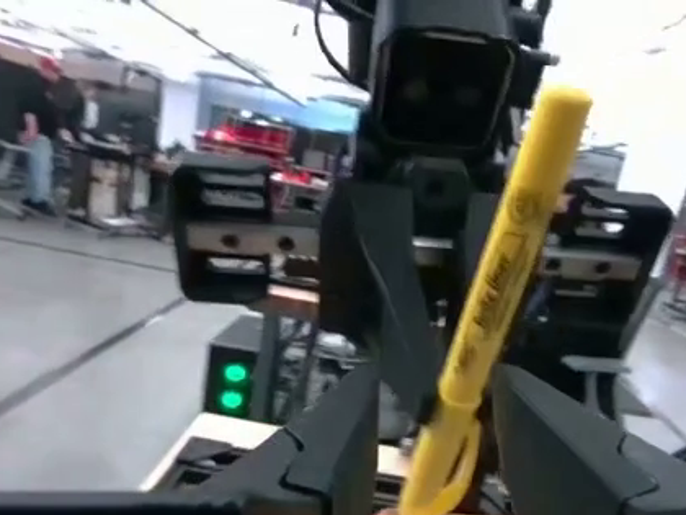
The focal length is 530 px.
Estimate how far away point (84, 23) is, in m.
4.953
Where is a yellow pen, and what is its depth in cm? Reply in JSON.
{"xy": [449, 435], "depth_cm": 13.9}
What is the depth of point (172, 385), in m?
2.839
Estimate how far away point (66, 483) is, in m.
1.925
